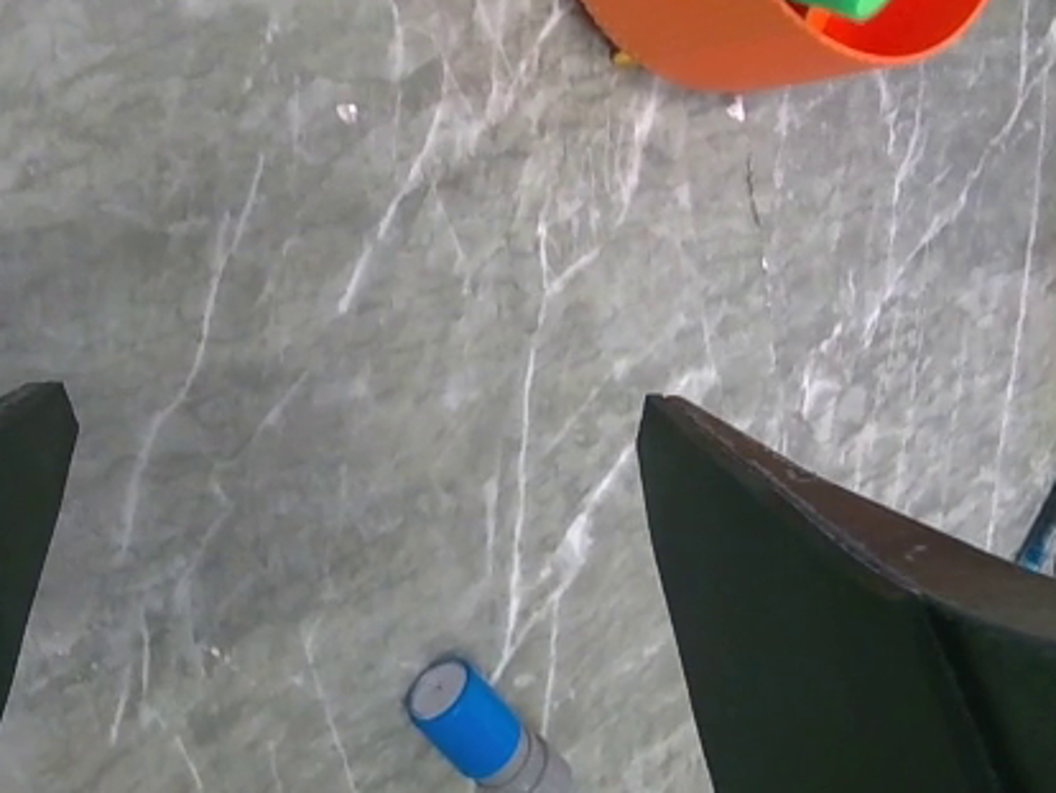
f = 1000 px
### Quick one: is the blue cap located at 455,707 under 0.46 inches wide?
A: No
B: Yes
A: No

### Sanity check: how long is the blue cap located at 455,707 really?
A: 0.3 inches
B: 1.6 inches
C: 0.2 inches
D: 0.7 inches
B: 1.6 inches

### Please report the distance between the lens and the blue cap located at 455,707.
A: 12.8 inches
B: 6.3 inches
A: 12.8 inches

